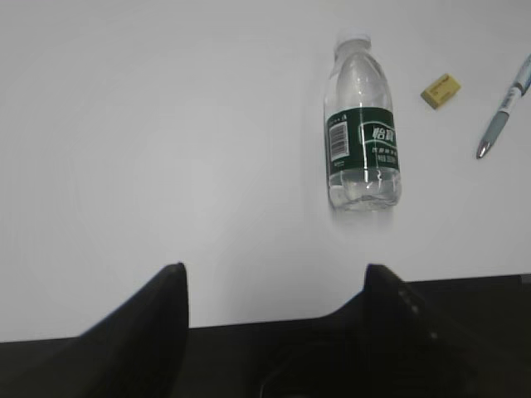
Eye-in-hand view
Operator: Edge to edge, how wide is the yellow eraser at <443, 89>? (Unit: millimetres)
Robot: Roughly 21 millimetres.
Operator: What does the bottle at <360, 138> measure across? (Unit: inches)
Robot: Roughly 2.3 inches.
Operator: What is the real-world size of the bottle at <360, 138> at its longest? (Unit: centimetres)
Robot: Roughly 16.5 centimetres.
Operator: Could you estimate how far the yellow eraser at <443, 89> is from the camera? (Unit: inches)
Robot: Roughly 16.0 inches.
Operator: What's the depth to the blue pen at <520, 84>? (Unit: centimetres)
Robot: Roughly 41.5 centimetres.
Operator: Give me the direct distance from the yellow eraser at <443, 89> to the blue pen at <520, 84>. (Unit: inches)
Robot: Roughly 3.2 inches.
